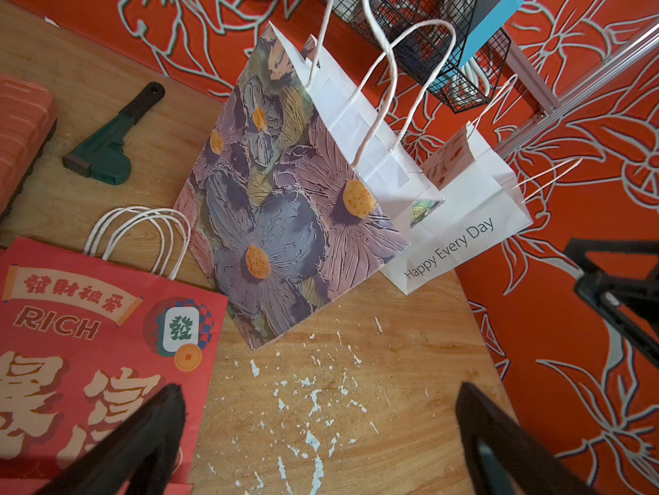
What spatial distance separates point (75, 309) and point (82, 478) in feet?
0.92

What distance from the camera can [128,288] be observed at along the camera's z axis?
0.29m

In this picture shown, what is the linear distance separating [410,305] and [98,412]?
1.750ft

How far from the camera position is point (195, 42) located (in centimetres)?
47.7

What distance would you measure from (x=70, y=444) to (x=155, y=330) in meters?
0.10

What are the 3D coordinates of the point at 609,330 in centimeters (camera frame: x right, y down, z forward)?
(60.3, 16.6, 62.7)

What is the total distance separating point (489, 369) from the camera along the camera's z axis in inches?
27.02

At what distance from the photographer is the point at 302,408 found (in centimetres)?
36.7

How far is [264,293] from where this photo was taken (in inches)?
12.06

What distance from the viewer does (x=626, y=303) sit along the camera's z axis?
0.814 feet

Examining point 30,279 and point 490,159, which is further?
point 490,159

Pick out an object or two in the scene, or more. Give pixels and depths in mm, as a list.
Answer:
- white paper bag (470, 223): 496 mm
- floral paper bag (281, 205): 253 mm
- red paper bag (59, 342): 246 mm

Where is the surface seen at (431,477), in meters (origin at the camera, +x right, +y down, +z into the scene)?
(0.154, 0.328, 0.439)

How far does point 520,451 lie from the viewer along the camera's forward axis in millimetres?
69

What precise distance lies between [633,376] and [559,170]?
18.13 inches

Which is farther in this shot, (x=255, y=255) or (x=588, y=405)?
(x=588, y=405)

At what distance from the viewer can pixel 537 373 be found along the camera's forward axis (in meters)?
0.72

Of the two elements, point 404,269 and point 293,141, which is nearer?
point 293,141
